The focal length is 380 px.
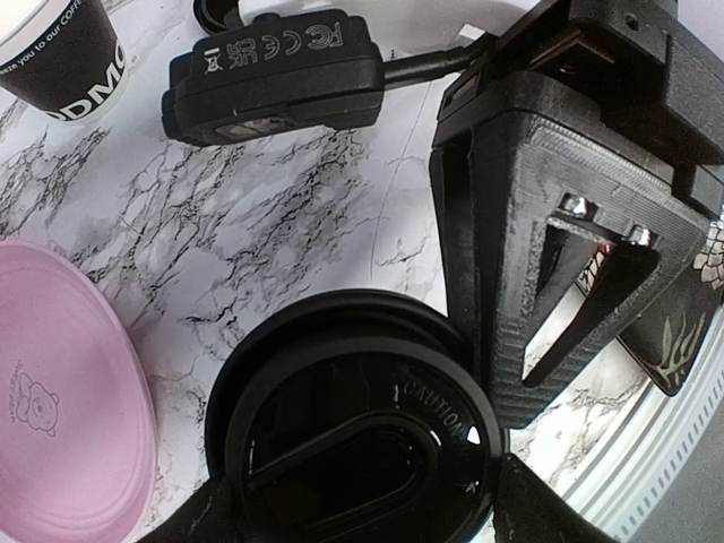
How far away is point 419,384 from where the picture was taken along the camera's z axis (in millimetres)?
85

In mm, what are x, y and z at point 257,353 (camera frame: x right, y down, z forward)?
(-28, 19, 93)

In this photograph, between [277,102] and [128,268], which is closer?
[277,102]

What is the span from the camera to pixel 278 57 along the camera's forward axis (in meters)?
0.070

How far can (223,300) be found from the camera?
198mm

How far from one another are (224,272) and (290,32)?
151 mm

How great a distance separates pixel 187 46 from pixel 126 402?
227 millimetres

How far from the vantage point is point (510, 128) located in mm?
66

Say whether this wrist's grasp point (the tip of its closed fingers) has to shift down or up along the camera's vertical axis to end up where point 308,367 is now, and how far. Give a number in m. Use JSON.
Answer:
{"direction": "up", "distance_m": 0.034}

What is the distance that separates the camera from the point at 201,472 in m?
0.188

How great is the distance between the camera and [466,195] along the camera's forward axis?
111 mm

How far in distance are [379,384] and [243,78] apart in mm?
74

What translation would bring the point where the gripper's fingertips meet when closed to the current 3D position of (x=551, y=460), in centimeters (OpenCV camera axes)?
(12.4, 7.1, 12.8)

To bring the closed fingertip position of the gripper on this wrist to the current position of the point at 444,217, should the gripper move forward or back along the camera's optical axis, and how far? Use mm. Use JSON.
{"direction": "forward", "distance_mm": 21}

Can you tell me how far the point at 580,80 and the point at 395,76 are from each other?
0.044 m

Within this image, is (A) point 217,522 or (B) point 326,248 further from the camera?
(B) point 326,248

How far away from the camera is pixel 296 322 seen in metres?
0.094

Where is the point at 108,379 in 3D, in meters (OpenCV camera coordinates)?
(-0.150, 0.057, 0.179)

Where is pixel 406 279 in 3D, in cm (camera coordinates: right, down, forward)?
(2.1, 0.0, 21.4)

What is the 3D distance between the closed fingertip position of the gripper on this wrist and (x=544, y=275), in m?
0.084

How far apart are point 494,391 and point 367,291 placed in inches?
1.66

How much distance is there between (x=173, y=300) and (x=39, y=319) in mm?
97

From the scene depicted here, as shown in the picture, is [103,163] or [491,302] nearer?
[491,302]

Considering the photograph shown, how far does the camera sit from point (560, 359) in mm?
91

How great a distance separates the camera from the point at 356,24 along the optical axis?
7.2cm
